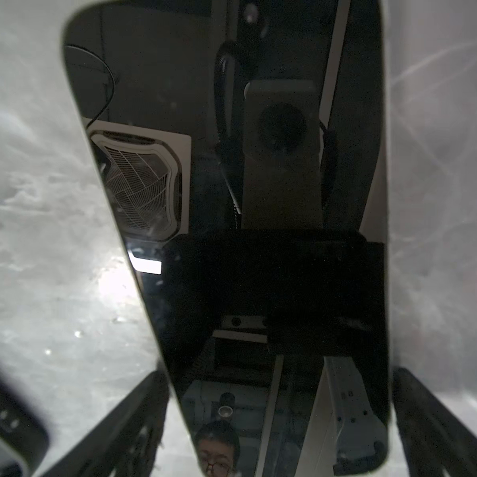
(1) how much the gripper must go left-right, up-down and front-back for touching the phone seen at (249, 206)? Roughly is fine.
Solution: 0.01 m to the left; 0.06 m up; 0.01 m forward
